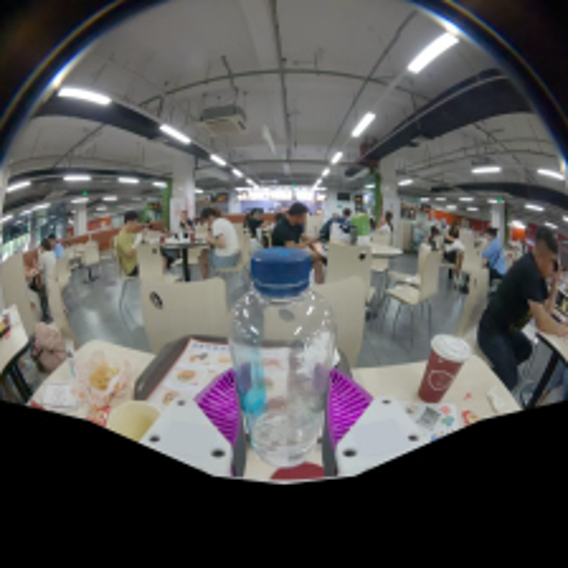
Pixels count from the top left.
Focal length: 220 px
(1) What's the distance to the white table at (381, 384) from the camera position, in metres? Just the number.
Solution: 0.397
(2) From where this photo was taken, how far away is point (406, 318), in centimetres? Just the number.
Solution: 243.3
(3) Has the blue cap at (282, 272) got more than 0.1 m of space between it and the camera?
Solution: nope
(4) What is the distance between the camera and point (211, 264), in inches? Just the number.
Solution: 105.5
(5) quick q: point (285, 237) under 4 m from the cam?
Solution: yep
